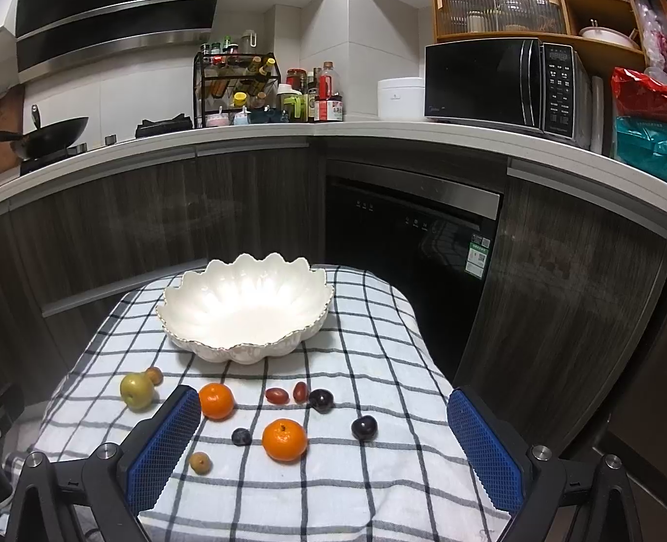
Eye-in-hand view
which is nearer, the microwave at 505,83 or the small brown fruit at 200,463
The small brown fruit.
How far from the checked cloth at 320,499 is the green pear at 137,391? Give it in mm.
251 millimeters.
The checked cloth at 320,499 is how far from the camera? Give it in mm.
221 millimeters.
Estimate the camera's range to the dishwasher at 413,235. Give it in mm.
697 millimeters.
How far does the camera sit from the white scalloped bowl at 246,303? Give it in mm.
543 millimeters.
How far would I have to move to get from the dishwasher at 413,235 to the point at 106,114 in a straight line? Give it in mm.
1299 millimeters.
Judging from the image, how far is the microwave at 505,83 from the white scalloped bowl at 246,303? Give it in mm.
751 millimeters.
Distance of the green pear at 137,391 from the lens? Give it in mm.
291 millimeters.
